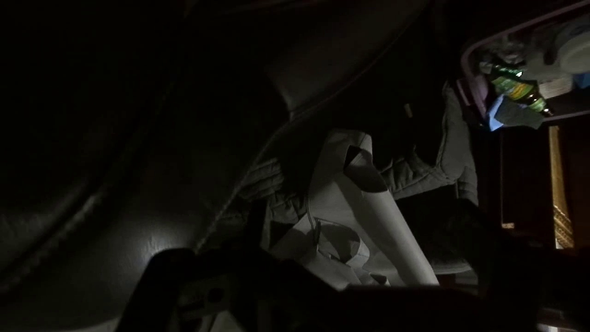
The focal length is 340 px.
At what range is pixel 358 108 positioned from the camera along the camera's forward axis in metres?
1.02

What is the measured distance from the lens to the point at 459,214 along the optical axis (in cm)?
15.2

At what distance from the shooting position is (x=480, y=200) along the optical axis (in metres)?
1.07

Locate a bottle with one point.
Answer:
[514, 87]

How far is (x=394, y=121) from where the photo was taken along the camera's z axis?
0.97 meters

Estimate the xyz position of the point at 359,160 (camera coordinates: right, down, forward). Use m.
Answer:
(0.170, -0.020, 0.930)

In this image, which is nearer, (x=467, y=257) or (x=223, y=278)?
(x=223, y=278)

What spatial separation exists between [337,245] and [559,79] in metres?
0.72

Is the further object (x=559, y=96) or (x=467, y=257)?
(x=559, y=96)

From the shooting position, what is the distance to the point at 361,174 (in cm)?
92.2

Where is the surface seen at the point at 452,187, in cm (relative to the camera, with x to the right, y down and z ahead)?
(45.7, 5.8, 99.8)

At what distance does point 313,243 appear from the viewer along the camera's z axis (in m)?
1.14

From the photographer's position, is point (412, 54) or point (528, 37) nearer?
point (528, 37)

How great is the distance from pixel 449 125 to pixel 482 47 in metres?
0.20

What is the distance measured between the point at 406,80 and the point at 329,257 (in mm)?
595

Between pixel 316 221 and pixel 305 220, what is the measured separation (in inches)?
1.48

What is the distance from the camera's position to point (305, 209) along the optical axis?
109.2cm

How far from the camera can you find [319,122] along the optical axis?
1.04m
